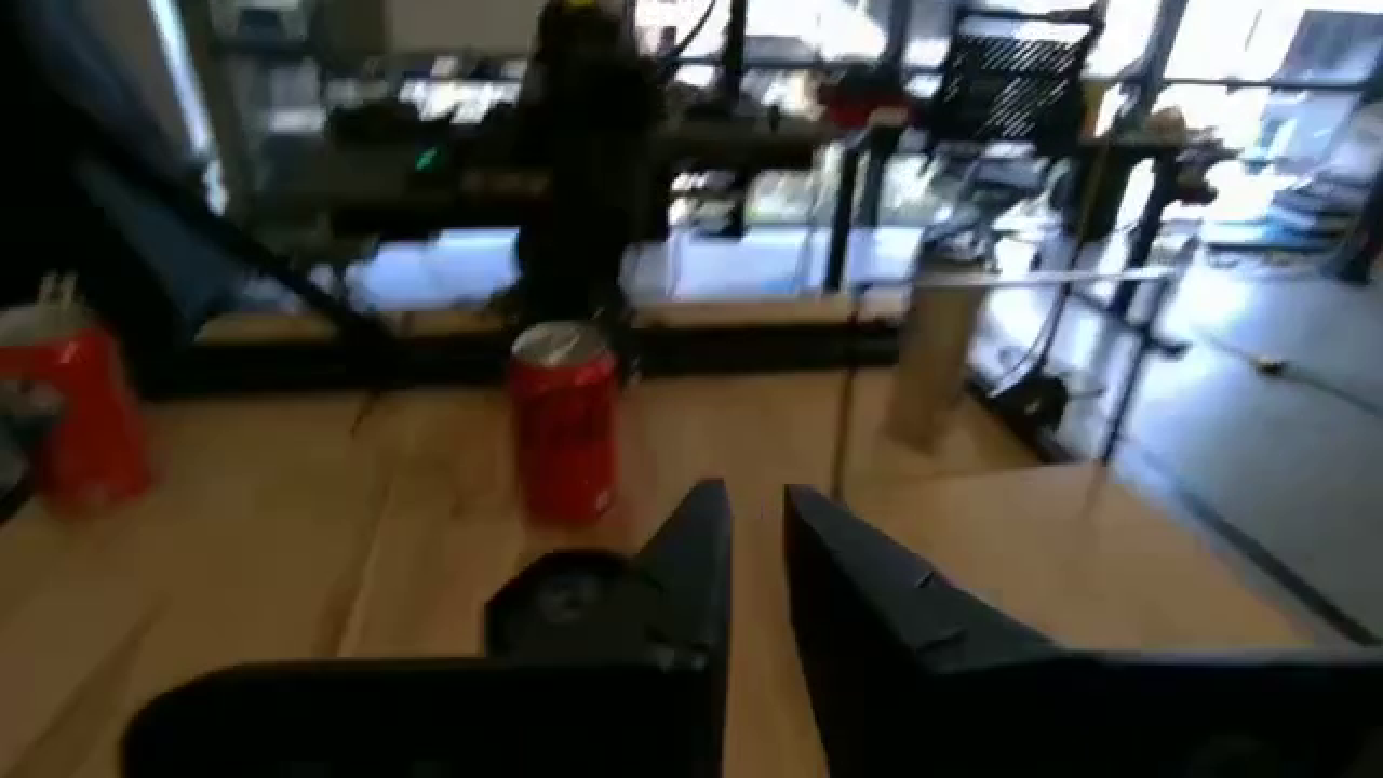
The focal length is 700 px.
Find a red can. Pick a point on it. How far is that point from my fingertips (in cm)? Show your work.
Where the fingertips would meet: pixel (774, 510), depth ≈ 10.9 cm
Red can: pixel (565, 387), depth ≈ 41.4 cm
Ahead = object depth - fingertip depth = 41.4 - 10.9 = 30.5 cm
Right of the fingertips ≈ -9.4 cm
Down from the fingertips ≈ -2.1 cm
Distance = √(ahead² + right² + down²) = √(30.5² + (-9.4)² + (-2.1)²) = 32.0 cm
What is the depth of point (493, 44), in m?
2.953
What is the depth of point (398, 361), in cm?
61.2
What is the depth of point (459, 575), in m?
0.425
